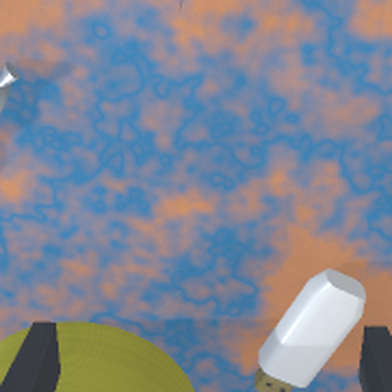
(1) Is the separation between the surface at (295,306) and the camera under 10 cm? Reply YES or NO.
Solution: NO.
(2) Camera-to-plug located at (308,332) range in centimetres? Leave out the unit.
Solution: 19.7
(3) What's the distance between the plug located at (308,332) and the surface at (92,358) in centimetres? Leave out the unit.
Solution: 6.5
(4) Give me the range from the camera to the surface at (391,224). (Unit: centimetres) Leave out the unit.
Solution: 19.0
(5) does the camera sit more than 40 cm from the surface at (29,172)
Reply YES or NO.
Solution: NO.
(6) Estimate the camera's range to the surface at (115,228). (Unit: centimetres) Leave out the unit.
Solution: 19.6
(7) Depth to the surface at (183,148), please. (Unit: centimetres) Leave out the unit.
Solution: 18.1
